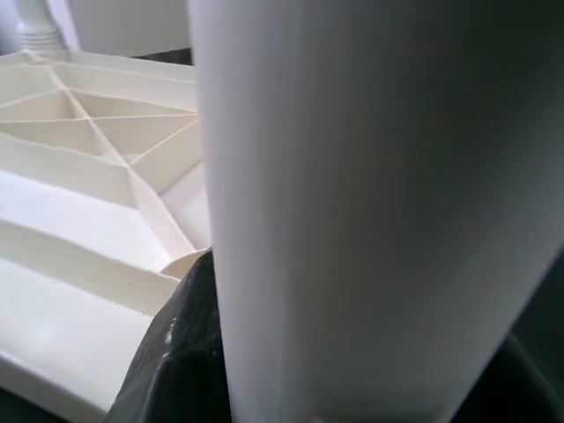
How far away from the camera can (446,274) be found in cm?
5.0

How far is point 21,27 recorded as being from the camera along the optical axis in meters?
0.37

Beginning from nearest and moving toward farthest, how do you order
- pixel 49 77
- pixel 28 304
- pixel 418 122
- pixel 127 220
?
pixel 418 122
pixel 28 304
pixel 127 220
pixel 49 77

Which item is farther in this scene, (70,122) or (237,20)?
(70,122)

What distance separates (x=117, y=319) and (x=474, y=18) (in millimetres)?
193

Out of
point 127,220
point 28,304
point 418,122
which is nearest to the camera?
point 418,122

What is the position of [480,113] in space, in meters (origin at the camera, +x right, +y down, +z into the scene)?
(0.023, -0.011, 0.040)

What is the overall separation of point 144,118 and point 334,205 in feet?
0.91

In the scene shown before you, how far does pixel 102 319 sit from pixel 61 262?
0.129 feet

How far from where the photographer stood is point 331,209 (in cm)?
4.6

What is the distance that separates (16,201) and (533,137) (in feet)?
0.98

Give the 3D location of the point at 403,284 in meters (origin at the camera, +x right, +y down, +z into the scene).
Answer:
(0.017, 0.011, 0.050)

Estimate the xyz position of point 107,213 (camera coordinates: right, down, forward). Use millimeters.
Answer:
(-119, 3, 242)

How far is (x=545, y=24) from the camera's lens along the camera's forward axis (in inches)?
1.43

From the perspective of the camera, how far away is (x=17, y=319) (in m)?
0.18

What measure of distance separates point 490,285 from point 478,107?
1.18 inches

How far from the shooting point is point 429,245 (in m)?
0.05

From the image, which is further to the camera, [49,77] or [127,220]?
[49,77]

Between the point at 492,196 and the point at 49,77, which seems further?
the point at 49,77

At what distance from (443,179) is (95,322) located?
18.7 cm

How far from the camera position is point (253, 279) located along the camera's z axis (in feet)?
0.18

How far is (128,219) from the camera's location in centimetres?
23.8

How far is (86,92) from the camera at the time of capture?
1.026 feet
